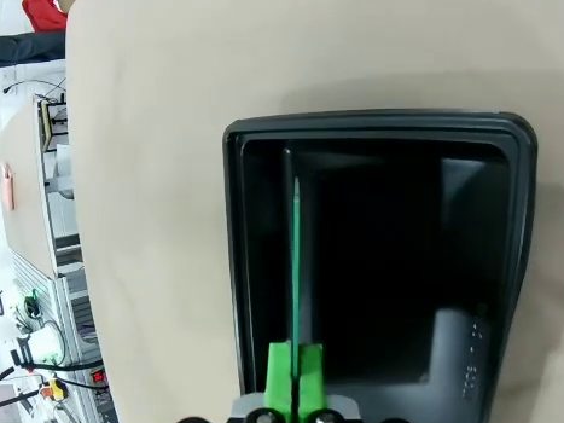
Need the camera-distance difference: the surface at (202, 190) minus the surface at (441, 113).
about 6.1 in
the camera and the surface at (11, 272) less than 190 in apart? Answer yes or no.
yes
What distance separates the surface at (516, 365) from the camera?
about 5.6 in
Find the distance between the surface at (228, 336) and the camera.
about 11.0 in
Compute the depth of the surface at (308, 120) in camera coordinates.
about 6.3 in
From the surface at (202, 190), how far is the surface at (563, 311)?
about 8.6 in
